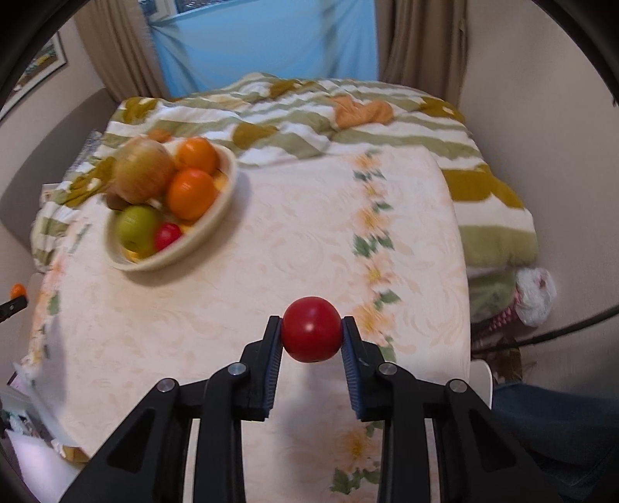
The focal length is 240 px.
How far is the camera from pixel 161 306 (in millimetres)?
200

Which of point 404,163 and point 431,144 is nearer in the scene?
point 404,163

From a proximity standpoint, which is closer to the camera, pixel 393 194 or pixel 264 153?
pixel 393 194

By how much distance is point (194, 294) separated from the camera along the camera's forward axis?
0.203 metres

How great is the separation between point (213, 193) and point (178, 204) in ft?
0.130

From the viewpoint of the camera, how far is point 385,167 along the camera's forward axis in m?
0.263

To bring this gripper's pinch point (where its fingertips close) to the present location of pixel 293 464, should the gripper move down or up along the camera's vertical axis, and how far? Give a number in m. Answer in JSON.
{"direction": "down", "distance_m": 0.109}

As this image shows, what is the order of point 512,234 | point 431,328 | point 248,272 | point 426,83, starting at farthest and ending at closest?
1. point 426,83
2. point 512,234
3. point 248,272
4. point 431,328

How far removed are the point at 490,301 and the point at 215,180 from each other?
0.590 metres

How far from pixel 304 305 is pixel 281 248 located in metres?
0.115

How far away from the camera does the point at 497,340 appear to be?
54.0 centimetres

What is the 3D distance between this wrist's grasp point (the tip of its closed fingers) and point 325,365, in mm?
54

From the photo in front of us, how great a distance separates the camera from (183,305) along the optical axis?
198mm

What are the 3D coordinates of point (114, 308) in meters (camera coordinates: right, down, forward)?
(-0.228, 0.051, 0.202)

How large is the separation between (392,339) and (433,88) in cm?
138.5

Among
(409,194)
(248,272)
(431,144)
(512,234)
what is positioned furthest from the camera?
(431,144)

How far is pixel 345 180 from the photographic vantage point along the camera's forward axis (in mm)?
258

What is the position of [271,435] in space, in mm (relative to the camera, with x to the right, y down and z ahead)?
(-29, 126, 140)

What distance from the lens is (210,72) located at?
102.6 centimetres

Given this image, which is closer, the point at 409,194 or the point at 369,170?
the point at 409,194

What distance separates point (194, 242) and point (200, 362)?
4.43 inches

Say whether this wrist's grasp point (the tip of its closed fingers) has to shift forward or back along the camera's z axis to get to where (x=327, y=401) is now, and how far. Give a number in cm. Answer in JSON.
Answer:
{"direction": "forward", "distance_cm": 2.2}

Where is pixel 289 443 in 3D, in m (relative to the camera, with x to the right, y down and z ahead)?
(-0.015, 0.130, 0.137)

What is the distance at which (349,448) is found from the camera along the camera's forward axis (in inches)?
5.15

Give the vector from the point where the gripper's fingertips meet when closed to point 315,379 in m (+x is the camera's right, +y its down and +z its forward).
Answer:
(0.003, 0.048, 0.031)

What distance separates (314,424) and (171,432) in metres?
0.127

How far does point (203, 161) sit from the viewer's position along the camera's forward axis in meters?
0.247
